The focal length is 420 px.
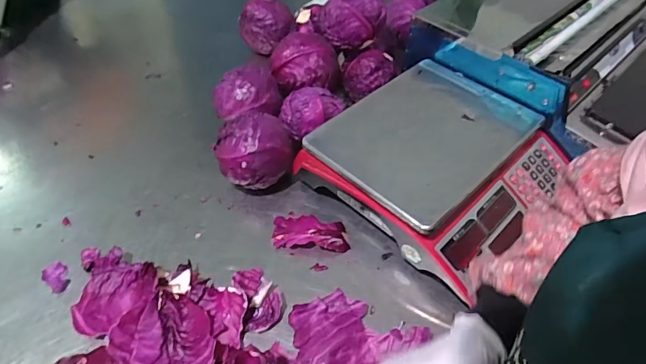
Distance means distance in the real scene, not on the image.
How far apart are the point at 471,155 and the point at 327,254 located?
0.778 feet

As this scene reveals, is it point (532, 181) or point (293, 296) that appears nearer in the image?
point (293, 296)

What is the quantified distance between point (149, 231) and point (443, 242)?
40.6 cm

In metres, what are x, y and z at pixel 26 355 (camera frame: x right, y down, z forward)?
(-0.343, 0.201, 0.486)

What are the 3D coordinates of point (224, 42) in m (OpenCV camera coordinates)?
(-0.259, -0.366, 1.107)

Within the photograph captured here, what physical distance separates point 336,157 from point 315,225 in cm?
10.3

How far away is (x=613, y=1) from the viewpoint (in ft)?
2.457

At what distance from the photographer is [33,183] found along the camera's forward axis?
65.9cm

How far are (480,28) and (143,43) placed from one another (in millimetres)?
859

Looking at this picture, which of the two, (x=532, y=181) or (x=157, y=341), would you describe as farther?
(x=532, y=181)

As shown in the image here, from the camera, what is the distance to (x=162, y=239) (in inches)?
23.18

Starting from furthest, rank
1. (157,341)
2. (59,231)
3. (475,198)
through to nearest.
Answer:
(59,231) > (475,198) > (157,341)

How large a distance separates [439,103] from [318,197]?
23.1 centimetres

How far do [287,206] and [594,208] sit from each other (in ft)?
1.301

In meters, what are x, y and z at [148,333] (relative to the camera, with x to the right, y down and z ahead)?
(-0.195, 0.169, 0.471)

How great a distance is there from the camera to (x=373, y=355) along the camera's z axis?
0.488m

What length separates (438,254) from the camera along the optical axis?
0.507m

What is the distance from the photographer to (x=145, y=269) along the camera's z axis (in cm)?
53.2

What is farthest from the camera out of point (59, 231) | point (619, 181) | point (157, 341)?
point (59, 231)

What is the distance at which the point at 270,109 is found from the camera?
69.4cm

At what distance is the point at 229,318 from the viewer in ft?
1.646

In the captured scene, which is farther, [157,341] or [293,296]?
[293,296]

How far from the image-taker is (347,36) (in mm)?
719
